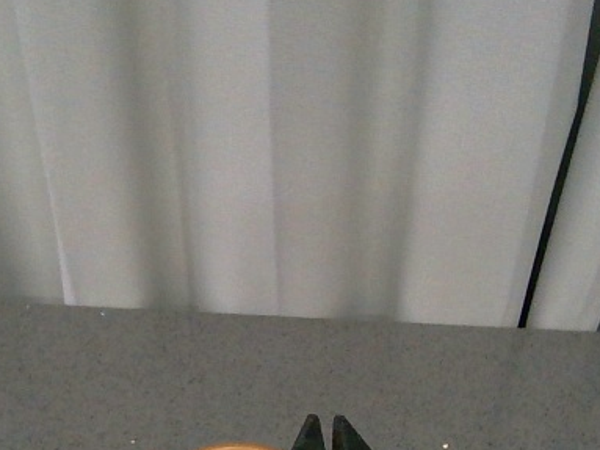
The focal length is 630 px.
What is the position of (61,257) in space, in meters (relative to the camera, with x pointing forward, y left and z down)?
(0.589, 0.230, 0.031)

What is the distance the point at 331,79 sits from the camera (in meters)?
0.510

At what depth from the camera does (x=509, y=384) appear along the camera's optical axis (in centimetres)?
52.3

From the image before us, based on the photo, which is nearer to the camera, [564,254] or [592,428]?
[592,428]

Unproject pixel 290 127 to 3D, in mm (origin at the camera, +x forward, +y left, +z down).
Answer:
(516, 8, -77)

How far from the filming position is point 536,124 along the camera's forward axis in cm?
50.7

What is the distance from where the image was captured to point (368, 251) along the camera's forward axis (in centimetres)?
60.3

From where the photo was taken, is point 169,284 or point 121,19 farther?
point 169,284

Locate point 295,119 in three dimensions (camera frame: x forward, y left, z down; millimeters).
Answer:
(514, 5, -83)

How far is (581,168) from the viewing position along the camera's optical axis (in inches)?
21.21

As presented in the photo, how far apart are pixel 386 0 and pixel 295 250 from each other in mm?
218

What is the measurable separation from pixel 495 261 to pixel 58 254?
411 mm

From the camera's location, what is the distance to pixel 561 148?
539mm

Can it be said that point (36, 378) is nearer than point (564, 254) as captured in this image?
Yes

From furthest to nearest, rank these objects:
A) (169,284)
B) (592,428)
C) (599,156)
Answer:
(169,284) → (599,156) → (592,428)

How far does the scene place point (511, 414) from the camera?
0.489 m

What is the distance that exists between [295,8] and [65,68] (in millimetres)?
187

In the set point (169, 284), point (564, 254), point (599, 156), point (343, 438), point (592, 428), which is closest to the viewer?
point (343, 438)

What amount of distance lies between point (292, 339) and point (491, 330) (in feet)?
0.617

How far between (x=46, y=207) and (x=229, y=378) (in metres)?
0.237

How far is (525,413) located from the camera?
0.492 meters

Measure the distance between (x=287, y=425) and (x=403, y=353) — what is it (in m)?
0.140

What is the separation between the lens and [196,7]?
485mm
